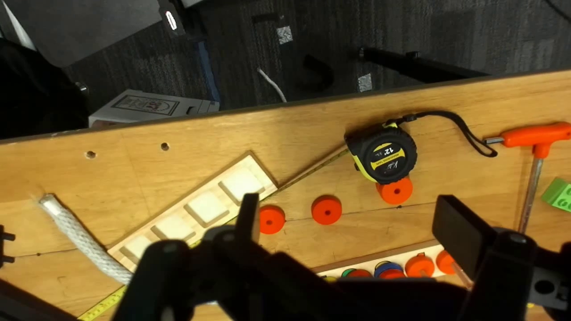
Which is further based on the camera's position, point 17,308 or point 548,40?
point 548,40

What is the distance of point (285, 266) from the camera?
0.302 feet

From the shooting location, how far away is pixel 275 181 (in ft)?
1.262

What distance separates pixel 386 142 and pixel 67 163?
0.346m

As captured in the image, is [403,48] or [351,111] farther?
[403,48]

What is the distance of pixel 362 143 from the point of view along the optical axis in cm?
33.6

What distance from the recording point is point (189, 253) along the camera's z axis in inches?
4.28

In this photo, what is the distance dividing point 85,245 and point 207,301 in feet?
1.163

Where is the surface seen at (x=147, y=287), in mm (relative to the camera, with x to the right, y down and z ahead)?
(-38, 34, 90)

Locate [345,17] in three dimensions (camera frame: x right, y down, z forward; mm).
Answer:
(203, -509, 1148)

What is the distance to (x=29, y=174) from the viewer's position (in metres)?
0.363

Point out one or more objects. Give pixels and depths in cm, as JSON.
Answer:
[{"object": "slotted wooden tray", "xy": [196, 214], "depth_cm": 38.8}, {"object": "tape measure", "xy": [387, 153], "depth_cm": 33.9}]

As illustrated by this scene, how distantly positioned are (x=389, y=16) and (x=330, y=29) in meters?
0.212

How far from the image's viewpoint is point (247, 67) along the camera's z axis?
120.2cm

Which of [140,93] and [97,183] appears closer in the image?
[97,183]

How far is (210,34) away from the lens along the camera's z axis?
1146 mm

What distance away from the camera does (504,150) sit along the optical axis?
38.6 cm

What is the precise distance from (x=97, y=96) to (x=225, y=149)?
1.093 metres
